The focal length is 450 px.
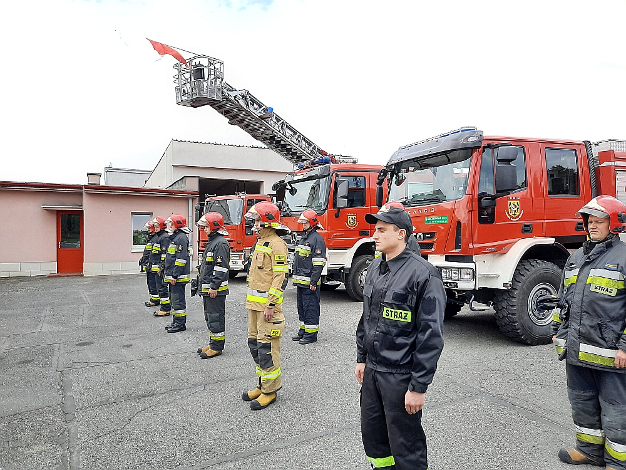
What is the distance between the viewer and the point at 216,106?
15.8 meters

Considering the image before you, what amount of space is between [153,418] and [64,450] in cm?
78

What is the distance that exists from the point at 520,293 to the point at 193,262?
50.5ft

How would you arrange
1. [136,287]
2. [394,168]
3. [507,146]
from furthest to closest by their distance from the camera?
1. [136,287]
2. [394,168]
3. [507,146]

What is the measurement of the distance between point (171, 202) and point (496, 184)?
50.1 ft

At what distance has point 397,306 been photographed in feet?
8.58

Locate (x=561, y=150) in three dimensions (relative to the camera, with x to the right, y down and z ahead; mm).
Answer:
(3808, -1288, 6863)

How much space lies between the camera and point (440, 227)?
21.2 feet

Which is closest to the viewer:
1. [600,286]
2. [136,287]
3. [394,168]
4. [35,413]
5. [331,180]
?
[600,286]

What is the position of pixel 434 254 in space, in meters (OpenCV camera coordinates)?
(1.78, 0.29, 6.55)

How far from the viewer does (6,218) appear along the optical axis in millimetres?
16609

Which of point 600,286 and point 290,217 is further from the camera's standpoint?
point 290,217

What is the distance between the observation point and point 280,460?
340 centimetres

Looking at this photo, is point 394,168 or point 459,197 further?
point 394,168

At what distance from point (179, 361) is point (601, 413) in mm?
4807

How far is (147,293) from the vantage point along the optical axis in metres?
12.8

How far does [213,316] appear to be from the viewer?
20.4 feet

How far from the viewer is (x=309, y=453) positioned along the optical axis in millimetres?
3496

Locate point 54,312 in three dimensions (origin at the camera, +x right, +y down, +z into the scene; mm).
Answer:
(-5690, 1700, 9859)

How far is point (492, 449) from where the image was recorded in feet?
11.6

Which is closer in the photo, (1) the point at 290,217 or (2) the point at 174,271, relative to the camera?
(2) the point at 174,271

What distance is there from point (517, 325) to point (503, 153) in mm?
2378

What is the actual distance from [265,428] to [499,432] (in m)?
2.00
